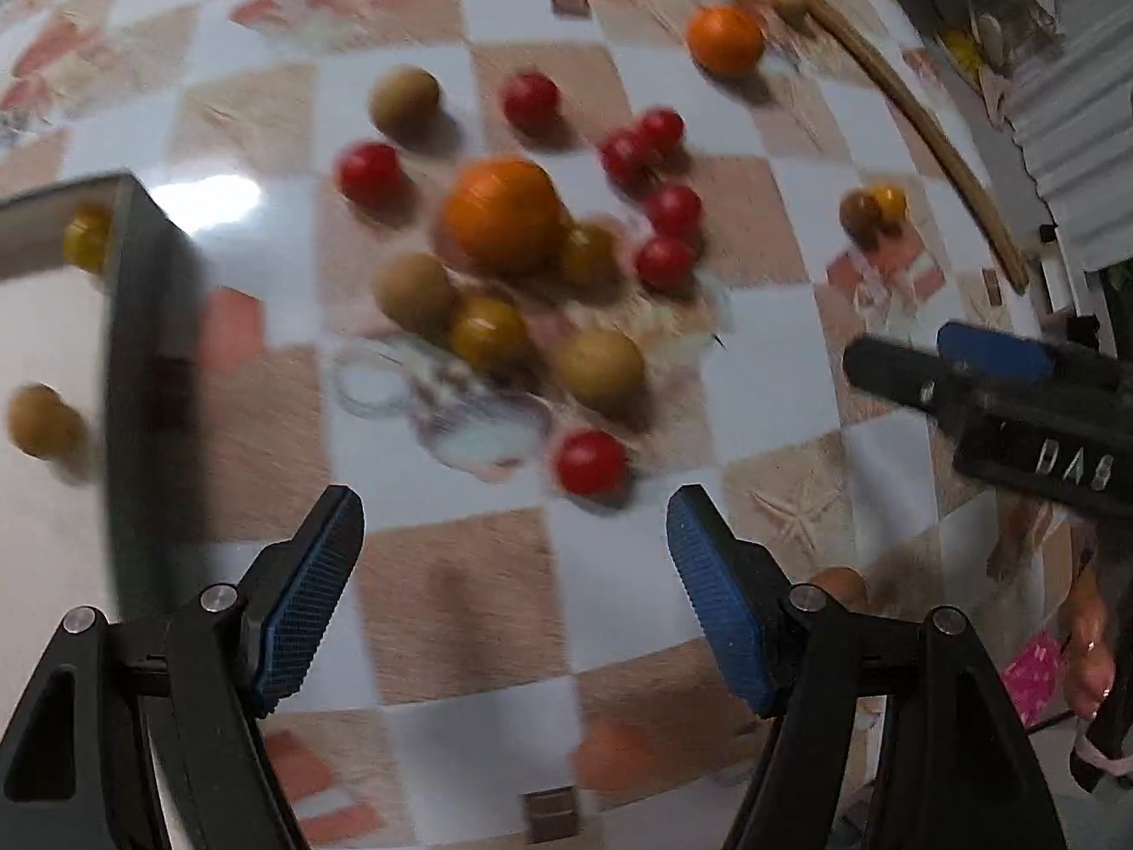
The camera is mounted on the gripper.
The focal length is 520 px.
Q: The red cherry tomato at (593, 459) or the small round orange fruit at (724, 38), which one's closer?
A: red cherry tomato
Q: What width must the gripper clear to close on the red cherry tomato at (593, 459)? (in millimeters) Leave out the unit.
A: 22
